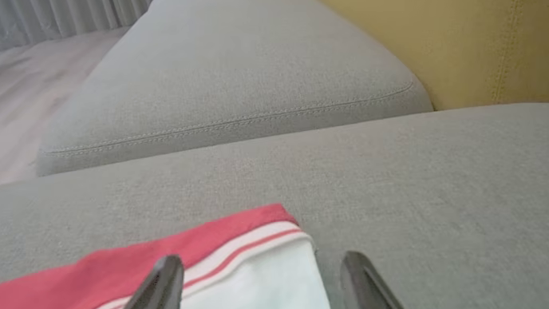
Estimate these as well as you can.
* **the spot at pixel (334, 41) distance to camera:** 0.677 m
* **the spot at pixel (69, 49) observed depth:** 2.926 m
* **closer to viewer the spot at pixel (529, 54) vs the spot at pixel (321, 188):** the spot at pixel (321, 188)
* **further back: the spot at pixel (214, 188) or the spot at pixel (22, 81):** the spot at pixel (22, 81)
* **the spot at pixel (464, 120) depth from viewpoint:** 0.354 m
* **direct distance the spot at pixel (22, 81)–the spot at pixel (214, 188):** 2.555 m
* **Distance (the spot at pixel (464, 120), the spot at pixel (321, 188)):** 0.168 m
